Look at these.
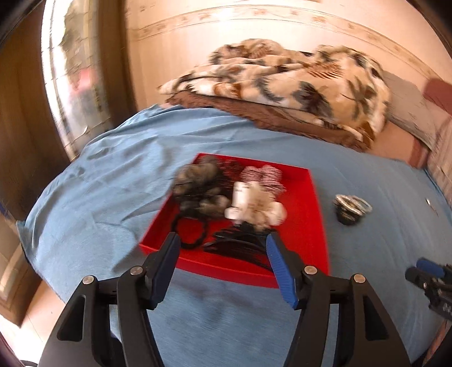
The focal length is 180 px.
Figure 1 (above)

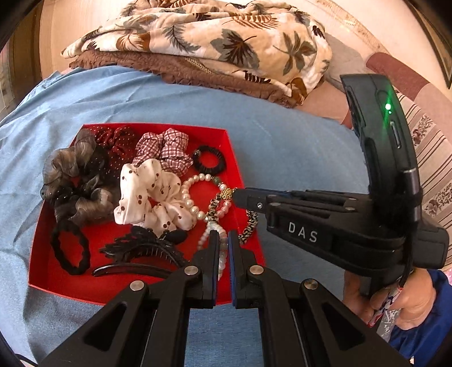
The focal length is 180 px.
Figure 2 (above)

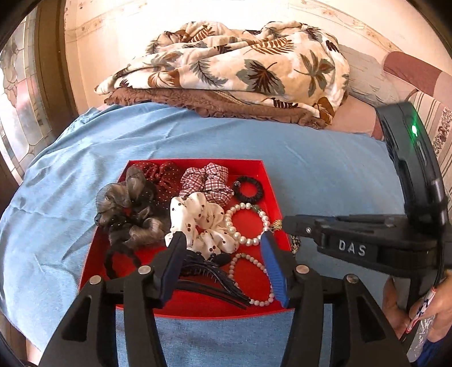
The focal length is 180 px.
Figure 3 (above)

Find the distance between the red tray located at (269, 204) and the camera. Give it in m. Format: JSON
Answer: {"value_m": 0.247}
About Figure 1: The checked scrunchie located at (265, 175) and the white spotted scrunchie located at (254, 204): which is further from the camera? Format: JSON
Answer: {"value": "checked scrunchie"}
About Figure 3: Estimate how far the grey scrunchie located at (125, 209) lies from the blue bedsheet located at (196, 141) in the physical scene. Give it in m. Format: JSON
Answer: {"value_m": 0.252}
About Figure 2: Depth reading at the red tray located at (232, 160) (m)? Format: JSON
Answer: {"value_m": 0.236}
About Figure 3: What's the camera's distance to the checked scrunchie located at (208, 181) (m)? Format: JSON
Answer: {"value_m": 0.256}
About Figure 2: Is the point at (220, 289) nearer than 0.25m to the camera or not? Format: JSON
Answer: {"value": true}
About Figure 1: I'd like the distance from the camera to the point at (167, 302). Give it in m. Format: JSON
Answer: {"value_m": 0.162}
